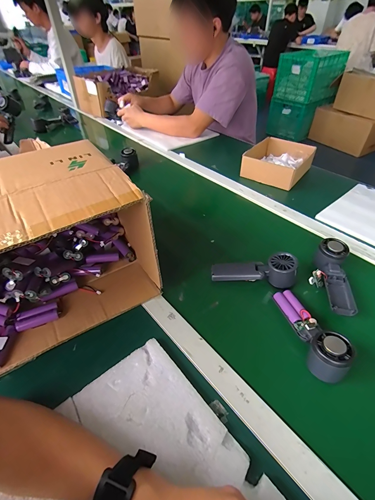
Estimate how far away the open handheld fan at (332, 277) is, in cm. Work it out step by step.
Edge pixels: (328, 237), (338, 315)
Real span ≈ 15.0 cm
Span in pixels = √((338 − 328)² + (315 − 237)²) = 79 px
Focal length ≈ 260 px
Distance from the camera = focal length × real span / span in pixels = 260 × 15.0 / 79 = 49.4 cm
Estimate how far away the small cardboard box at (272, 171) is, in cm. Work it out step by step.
Edge pixels: (244, 152), (307, 171)
Real span ≈ 21.7 cm
Span in pixels = √((307 − 244)² + (171 − 152)²) = 66 px
Distance from the camera = focal length × real span / span in pixels = 260 × 21.7 / 66 = 85.5 cm
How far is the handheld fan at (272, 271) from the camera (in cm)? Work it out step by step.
Edge pixels: (211, 270), (297, 270)
Real span ≈ 17.3 cm
Span in pixels = 297 − 211 = 86 px
Distance from the camera = focal length × real span / span in pixels = 260 × 17.3 / 86 = 52.3 cm
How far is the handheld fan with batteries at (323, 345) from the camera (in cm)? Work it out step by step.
Edge pixels: (272, 298), (351, 365)
Real span ≈ 17.1 cm
Span in pixels = √((351 − 272)² + (365 − 298)²) = 104 px
Distance from the camera = focal length × real span / span in pixels = 260 × 17.1 / 104 = 42.8 cm
